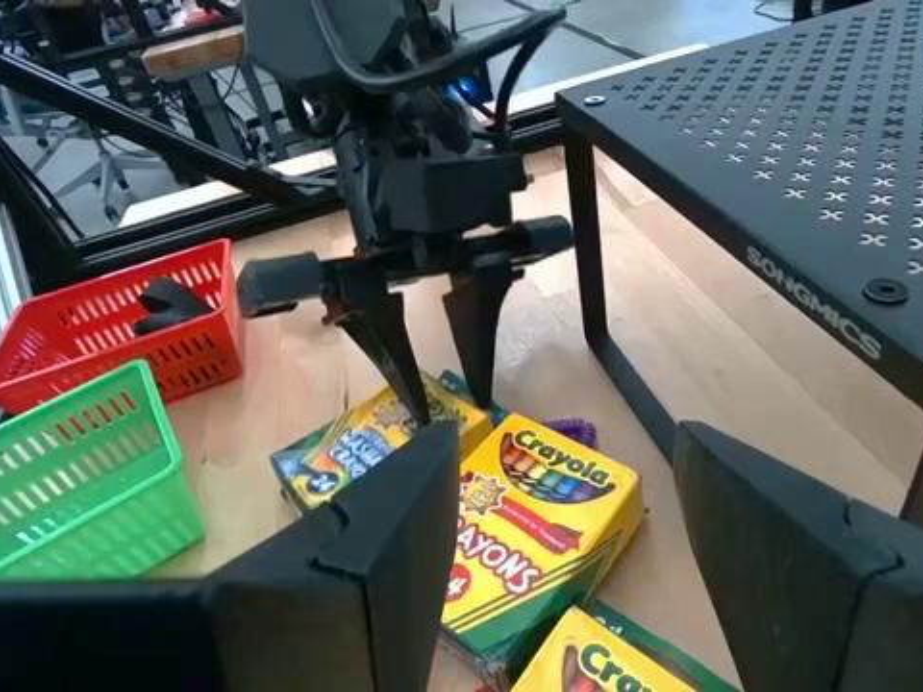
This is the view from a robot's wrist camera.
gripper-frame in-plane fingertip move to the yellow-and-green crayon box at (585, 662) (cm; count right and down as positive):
(1.2, 11.7)
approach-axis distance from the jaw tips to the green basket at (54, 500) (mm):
204
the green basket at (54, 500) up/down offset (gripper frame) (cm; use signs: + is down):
15.4
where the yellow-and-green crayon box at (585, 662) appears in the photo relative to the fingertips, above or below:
below
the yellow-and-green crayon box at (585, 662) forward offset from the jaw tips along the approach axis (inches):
2.4
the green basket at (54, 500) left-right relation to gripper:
left
